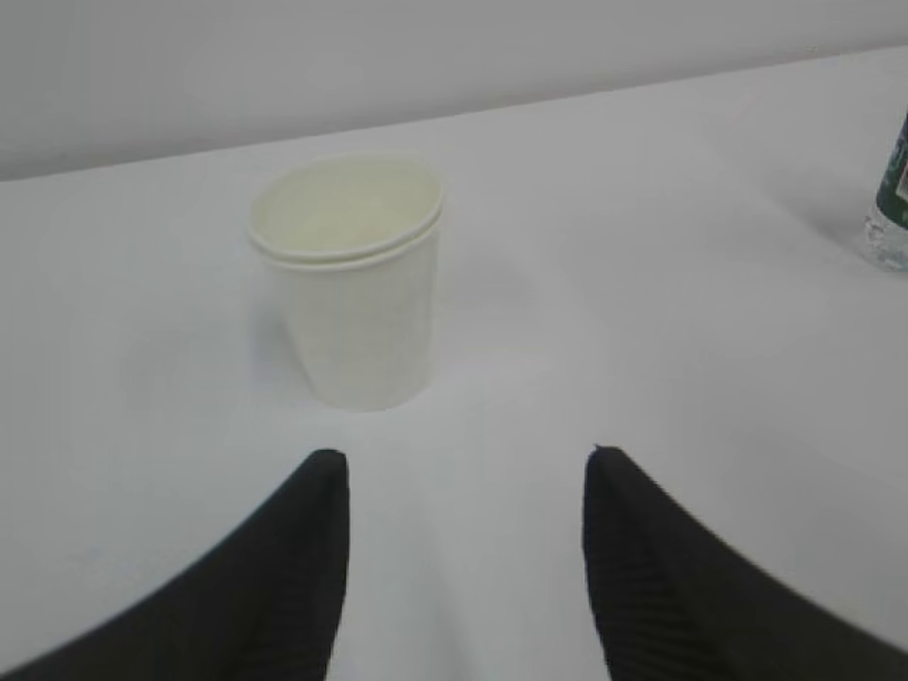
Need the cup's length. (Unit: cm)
10.0

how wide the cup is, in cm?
5.7

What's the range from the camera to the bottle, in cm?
34.5

